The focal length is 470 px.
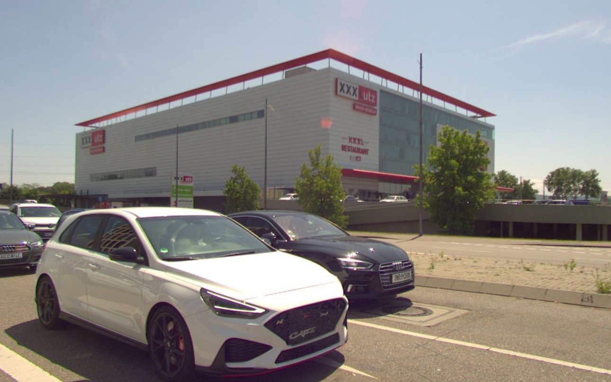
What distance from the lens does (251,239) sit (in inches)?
213

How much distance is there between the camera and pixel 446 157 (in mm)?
33709

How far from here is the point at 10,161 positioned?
61.1m

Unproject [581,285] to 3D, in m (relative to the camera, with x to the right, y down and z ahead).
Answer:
(4.36, 1.45, 7.44)

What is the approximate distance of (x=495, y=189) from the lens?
32859 mm

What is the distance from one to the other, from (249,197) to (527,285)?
44.0 m

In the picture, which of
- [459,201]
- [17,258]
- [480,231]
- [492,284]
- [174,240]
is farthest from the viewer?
[480,231]

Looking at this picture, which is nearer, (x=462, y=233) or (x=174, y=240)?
(x=174, y=240)

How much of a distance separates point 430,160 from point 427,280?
90.4 ft

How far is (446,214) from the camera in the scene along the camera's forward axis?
33308mm

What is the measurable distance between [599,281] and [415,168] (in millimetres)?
27140

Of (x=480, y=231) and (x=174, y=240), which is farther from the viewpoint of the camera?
(x=480, y=231)

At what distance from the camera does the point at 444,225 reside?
35145 mm

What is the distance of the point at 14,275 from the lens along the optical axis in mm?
10275

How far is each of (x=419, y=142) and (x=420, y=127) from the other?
96 cm

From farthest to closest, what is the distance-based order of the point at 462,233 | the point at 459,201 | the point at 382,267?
the point at 462,233
the point at 459,201
the point at 382,267

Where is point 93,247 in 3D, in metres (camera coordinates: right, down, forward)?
(-2.31, 0.60, 5.12)

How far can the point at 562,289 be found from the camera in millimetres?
7160

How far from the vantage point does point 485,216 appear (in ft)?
116

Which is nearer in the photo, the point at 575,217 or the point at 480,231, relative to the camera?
the point at 575,217

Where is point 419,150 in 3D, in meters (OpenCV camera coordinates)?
(7.42, -2.58, 30.63)

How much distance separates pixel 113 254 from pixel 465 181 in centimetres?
3145

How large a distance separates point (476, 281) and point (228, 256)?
17.0 ft
